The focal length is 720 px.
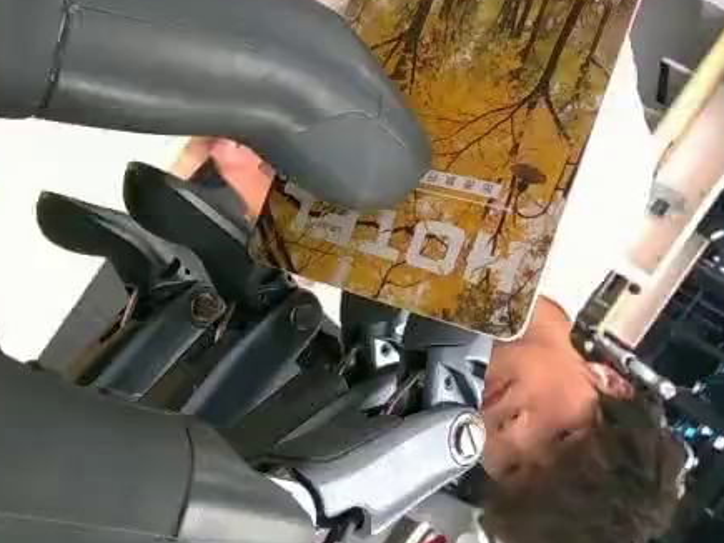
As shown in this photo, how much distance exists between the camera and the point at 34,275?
604mm

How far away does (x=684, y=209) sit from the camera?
8.011 feet

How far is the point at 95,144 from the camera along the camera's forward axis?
57.8 centimetres

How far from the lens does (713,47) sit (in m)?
2.19

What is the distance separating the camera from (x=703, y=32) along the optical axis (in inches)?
91.09

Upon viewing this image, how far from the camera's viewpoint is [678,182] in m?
2.45

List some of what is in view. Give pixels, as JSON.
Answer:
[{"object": "card", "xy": [468, 87]}]

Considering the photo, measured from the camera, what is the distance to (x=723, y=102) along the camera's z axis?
2.46m

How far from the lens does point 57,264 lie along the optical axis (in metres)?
0.62
